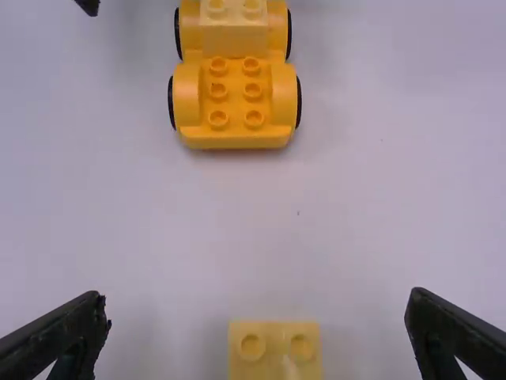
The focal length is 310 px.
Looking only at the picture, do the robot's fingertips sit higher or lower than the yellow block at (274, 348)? higher
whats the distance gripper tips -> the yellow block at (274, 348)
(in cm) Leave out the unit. 2.0
